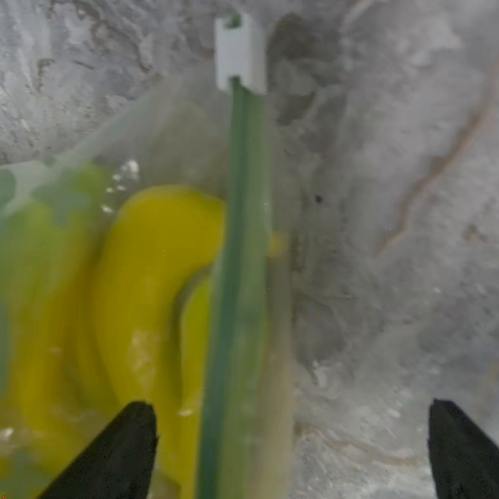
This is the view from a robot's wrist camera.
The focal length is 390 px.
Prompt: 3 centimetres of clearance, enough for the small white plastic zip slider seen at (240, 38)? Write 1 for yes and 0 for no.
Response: 1

